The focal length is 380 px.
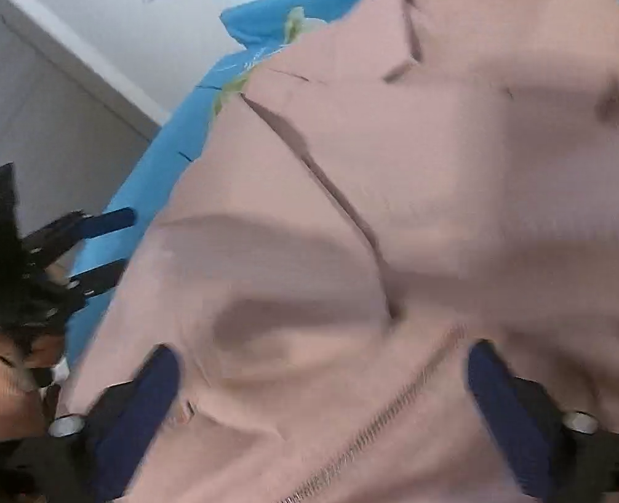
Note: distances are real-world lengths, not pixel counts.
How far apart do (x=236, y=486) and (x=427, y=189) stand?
0.568 ft

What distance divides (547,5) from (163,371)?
0.806 feet

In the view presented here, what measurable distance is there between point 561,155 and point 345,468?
0.17 m

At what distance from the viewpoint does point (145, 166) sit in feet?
1.46

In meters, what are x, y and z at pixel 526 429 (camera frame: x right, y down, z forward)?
(0.049, 0.040, 0.068)

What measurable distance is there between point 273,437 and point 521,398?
0.411ft

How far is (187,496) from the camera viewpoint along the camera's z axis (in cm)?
16.8

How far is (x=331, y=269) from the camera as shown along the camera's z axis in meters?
0.18

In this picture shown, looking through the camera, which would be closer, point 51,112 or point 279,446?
point 279,446

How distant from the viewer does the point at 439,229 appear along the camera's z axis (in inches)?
6.47

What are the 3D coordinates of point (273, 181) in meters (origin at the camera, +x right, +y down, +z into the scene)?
(-0.022, -0.042, 0.224)

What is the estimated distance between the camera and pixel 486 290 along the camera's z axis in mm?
147

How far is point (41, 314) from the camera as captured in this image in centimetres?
21.4

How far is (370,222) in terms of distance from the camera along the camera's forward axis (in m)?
0.19

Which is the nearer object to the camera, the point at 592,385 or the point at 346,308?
the point at 592,385

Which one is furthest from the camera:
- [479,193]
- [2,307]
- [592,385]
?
[2,307]

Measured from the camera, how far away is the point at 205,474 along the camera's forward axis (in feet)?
0.56

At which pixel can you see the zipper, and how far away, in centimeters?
[293,502], 14.6 centimeters
